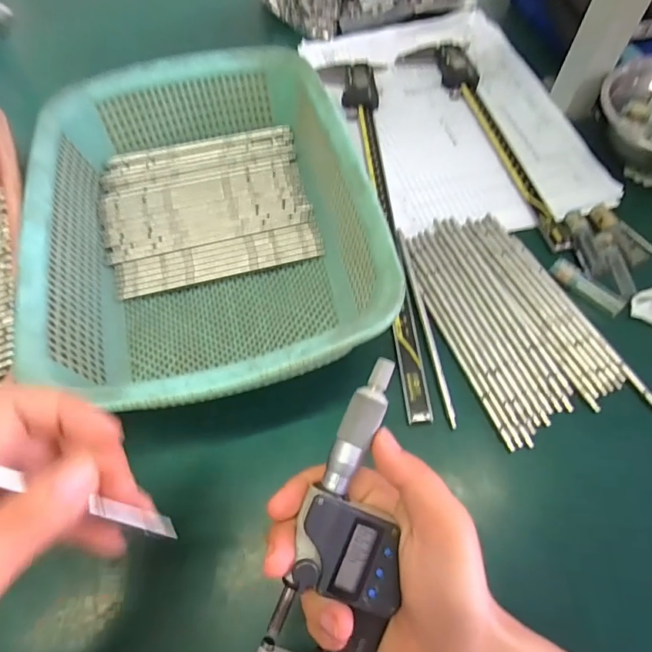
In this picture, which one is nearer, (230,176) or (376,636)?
(376,636)

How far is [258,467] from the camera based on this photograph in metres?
0.312

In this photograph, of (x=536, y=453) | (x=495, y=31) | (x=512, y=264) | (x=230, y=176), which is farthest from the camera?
(x=536, y=453)

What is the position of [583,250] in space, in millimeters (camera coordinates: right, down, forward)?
(203, -60, 358)

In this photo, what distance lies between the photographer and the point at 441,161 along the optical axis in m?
0.409

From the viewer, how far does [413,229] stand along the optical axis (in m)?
0.372

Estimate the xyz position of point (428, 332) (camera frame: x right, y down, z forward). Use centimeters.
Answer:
(7.4, 0.5, 32.8)

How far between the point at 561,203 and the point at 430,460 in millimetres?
241

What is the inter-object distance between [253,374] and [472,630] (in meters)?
0.147

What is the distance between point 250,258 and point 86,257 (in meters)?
0.122

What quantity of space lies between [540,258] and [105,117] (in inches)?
14.74

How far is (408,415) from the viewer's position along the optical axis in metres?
0.303

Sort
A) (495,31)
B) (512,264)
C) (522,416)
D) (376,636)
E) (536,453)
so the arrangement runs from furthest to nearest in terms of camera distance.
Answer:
(536,453) > (495,31) > (512,264) > (522,416) > (376,636)

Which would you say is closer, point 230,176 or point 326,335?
point 326,335

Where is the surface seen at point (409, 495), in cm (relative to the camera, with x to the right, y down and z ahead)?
(3.9, 7.8, 20.9)

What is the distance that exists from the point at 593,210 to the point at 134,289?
1.222ft

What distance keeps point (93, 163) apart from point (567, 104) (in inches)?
16.66

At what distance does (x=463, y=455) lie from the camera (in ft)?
0.971

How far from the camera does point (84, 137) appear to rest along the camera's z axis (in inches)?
14.71

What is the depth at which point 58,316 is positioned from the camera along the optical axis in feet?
0.934

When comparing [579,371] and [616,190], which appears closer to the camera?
[579,371]

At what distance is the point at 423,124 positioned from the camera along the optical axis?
430 mm

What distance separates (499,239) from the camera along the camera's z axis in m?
0.365
